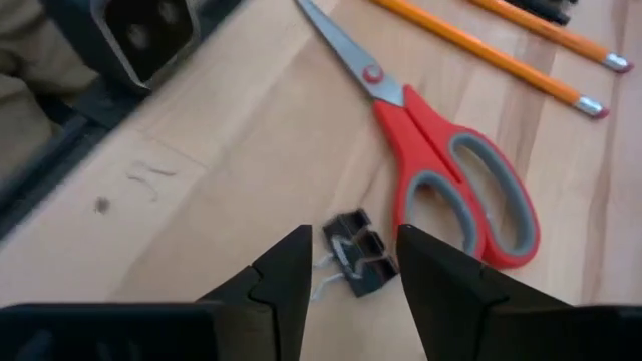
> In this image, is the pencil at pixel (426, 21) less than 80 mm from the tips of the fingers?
Nope
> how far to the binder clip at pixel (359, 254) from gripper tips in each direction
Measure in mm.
Right by 4 mm, down by 19 mm, forward by 18 mm
